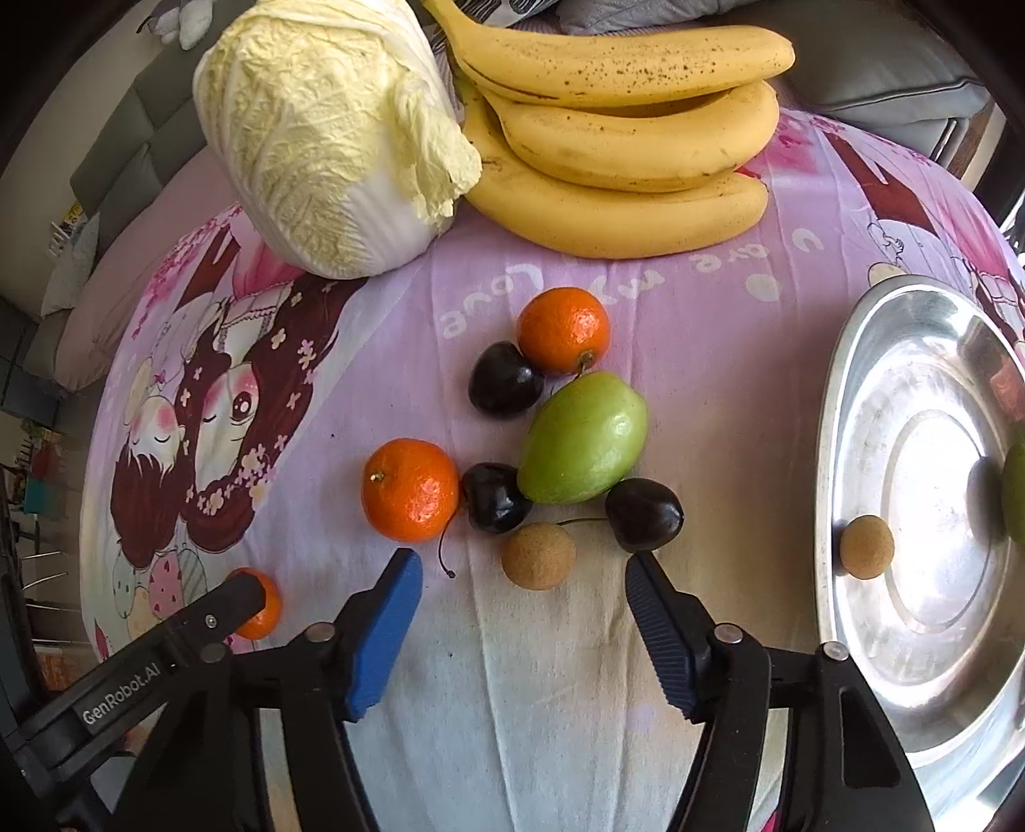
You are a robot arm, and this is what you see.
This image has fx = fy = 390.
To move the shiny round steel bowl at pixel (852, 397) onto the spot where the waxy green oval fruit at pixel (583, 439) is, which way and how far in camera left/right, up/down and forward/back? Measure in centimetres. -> left by 12.6 centimetres, then down by 2.0 centimetres, then forward by 0.2 centimetres
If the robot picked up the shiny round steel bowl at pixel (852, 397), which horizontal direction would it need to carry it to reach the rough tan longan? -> left
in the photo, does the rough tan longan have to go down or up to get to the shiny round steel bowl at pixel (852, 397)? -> up
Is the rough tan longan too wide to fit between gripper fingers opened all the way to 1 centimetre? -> yes
